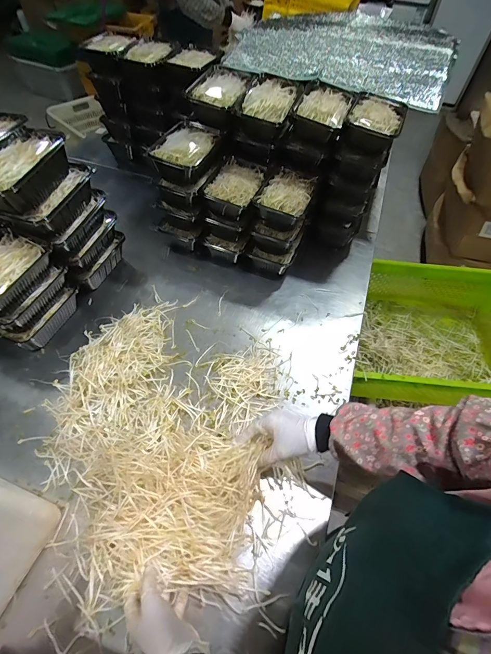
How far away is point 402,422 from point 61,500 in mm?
558

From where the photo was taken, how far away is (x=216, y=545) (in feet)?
1.69

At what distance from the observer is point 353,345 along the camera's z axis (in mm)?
760

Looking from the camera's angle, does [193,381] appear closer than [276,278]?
Yes

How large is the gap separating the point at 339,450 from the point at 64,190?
0.68 metres

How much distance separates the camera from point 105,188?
1.08 metres

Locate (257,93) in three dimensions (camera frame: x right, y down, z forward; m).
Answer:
(0.028, -0.543, 0.768)

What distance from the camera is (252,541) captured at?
0.53m

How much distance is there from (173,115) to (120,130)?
0.21 m

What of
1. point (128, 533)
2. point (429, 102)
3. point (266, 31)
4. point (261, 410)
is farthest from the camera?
point (266, 31)

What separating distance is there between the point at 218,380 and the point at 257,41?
928 mm

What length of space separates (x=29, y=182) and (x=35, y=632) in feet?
2.26

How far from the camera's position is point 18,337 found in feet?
2.21

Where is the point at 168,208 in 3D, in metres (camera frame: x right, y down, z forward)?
(-0.194, -0.297, 0.829)

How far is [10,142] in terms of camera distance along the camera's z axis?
1.988 feet

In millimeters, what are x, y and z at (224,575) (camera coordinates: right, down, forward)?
(-31, 372, 495)

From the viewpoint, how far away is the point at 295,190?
761 millimetres

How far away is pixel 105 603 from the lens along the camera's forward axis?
0.48m

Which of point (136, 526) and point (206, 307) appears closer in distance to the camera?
point (136, 526)

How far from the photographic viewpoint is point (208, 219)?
2.654 feet

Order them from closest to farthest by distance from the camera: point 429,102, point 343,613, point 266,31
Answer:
point 343,613, point 429,102, point 266,31

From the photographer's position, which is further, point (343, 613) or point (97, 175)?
point (97, 175)

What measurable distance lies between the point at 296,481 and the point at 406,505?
0.32m
